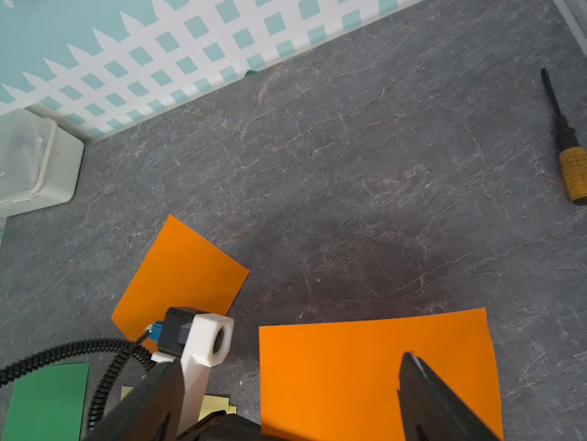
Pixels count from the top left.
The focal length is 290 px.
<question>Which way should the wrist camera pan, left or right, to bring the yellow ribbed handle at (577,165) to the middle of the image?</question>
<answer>right</answer>
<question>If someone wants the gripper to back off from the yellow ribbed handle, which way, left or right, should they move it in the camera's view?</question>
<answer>left</answer>
